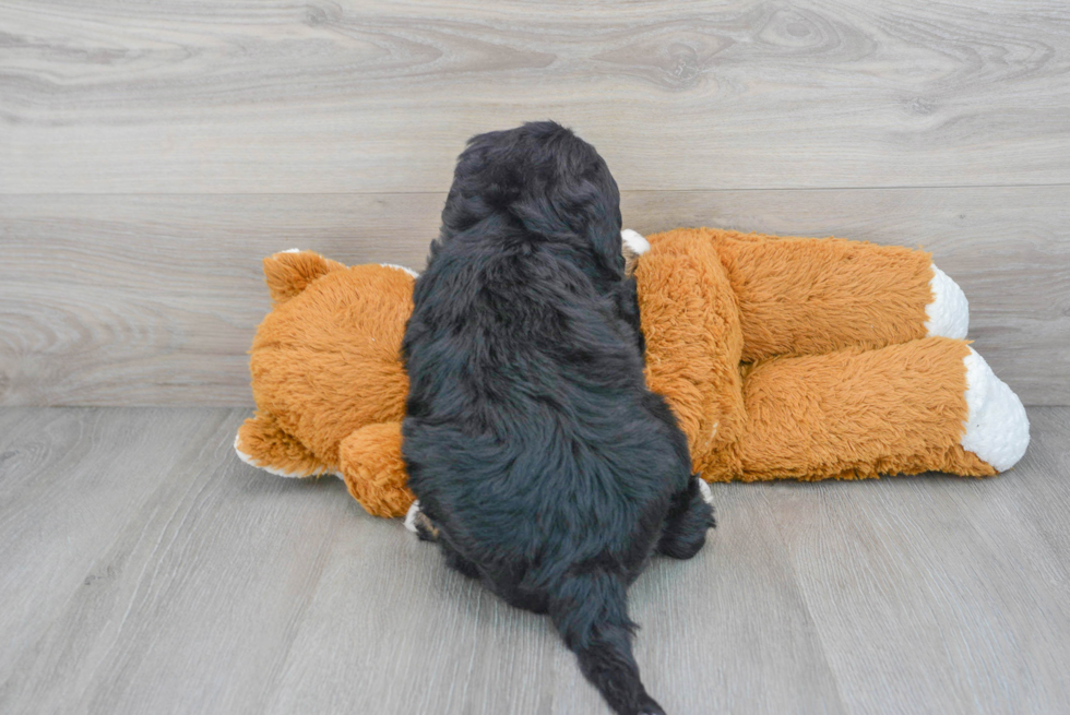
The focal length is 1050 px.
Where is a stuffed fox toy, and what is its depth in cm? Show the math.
Position in the image: (710, 354)
Edges: (251, 370), (983, 359)
Size in pixels = √((983 − 251)² + (370 − 359)²) = 732 px
Physical size ≈ 52.0 cm
Depth = focal length × physical size / size in pixels = 1050 × 52.0 / 732 = 74.6 cm
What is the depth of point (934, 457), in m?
0.745
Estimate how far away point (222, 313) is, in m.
0.867
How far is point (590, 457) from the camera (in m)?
0.617
